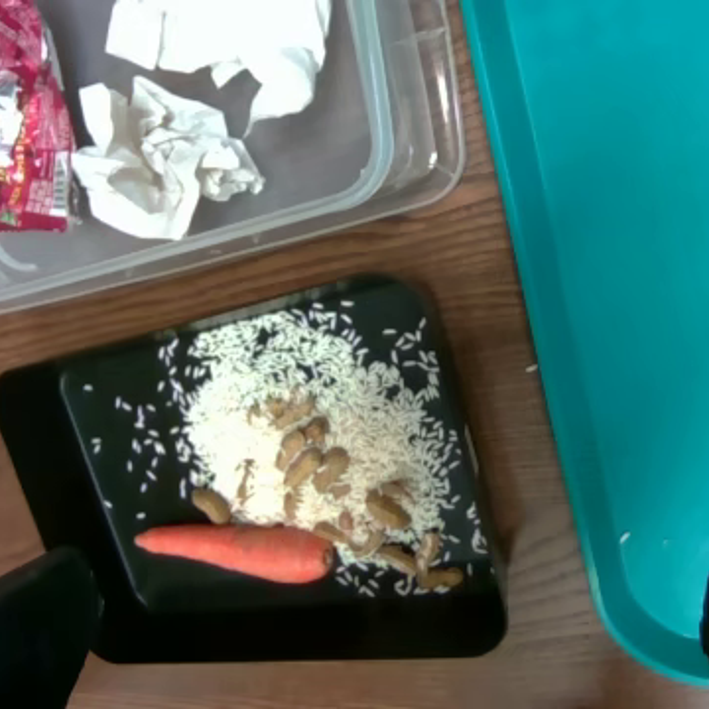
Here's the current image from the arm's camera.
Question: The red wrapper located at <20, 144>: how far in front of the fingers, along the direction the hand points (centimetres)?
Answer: 27.3 centimetres

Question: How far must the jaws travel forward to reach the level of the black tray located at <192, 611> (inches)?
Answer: 8.7 inches

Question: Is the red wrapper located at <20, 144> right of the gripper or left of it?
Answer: left

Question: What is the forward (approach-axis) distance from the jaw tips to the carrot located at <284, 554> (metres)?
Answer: 0.192 metres

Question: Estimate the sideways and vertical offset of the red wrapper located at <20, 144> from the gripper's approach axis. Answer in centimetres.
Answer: left 19.8 centimetres / up 2.6 centimetres

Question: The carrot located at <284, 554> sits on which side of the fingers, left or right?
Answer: left

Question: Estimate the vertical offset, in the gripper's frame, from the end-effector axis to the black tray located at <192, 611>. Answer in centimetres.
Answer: down 25.1 centimetres

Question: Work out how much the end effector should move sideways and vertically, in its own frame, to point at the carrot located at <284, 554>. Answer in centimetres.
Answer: left 6.3 centimetres / down 17.6 centimetres

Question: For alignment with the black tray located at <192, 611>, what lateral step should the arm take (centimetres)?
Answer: left 13.3 centimetres

